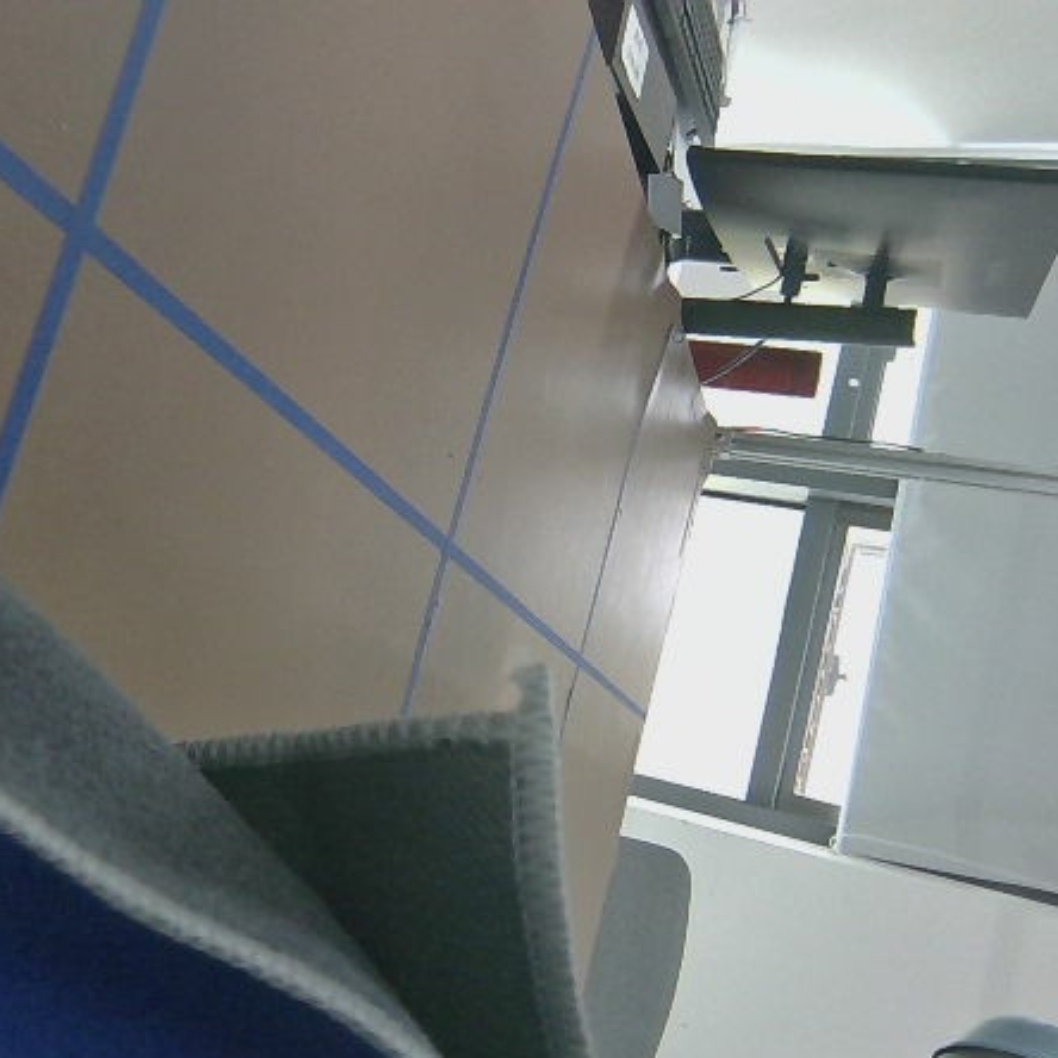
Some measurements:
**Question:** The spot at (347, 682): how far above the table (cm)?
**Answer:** Roughly 0.0 cm

